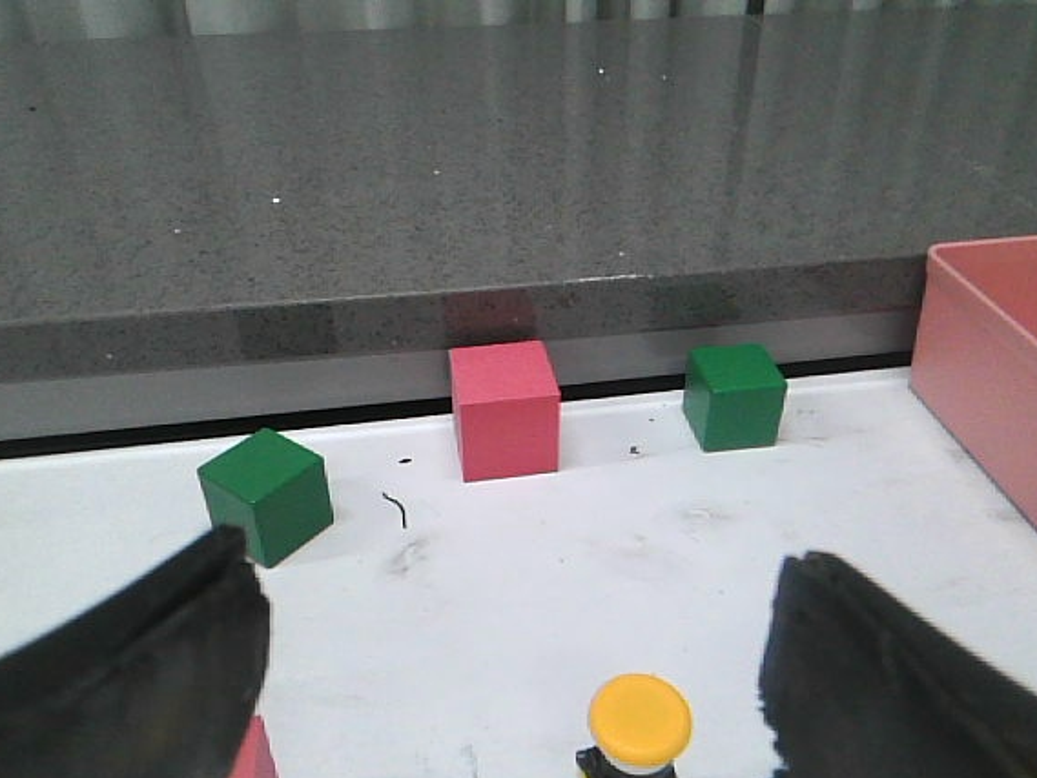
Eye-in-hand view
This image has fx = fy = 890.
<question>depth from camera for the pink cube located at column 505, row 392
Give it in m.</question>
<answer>0.526 meters</answer>
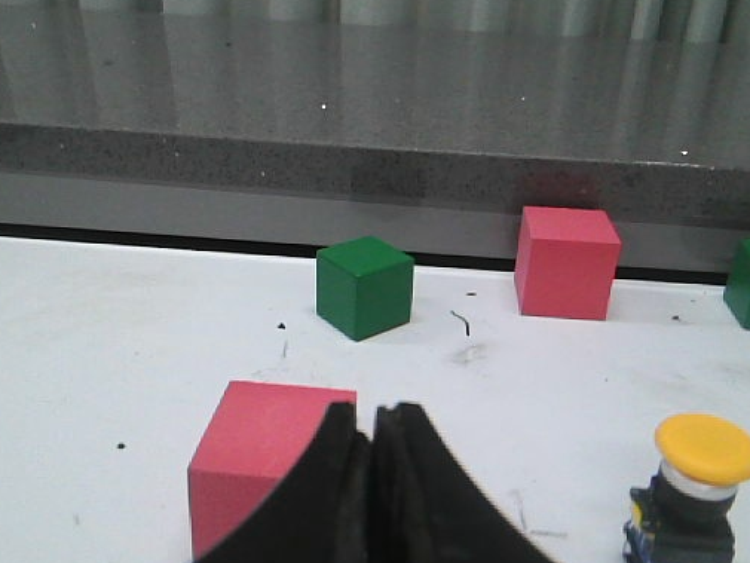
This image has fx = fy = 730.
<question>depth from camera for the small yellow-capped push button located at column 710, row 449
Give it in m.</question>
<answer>0.283 meters</answer>
